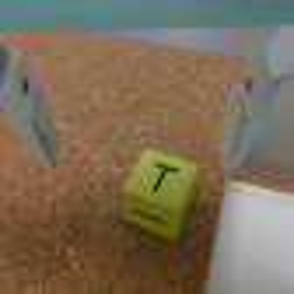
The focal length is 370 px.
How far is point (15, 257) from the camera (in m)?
0.212
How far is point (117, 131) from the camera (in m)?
0.279
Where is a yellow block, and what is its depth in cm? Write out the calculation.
Location: (159, 197)
Edge pixels: (146, 226), (170, 156)
Apparent size = sqrt((170 - 146)^2 + (226 - 156)^2) = 74 px
True size: about 4.3 cm
Distance from the camera = focal length * true size / apparent size = 370 * 4.3 / 74 = 21.5 cm
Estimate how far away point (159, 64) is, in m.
0.334
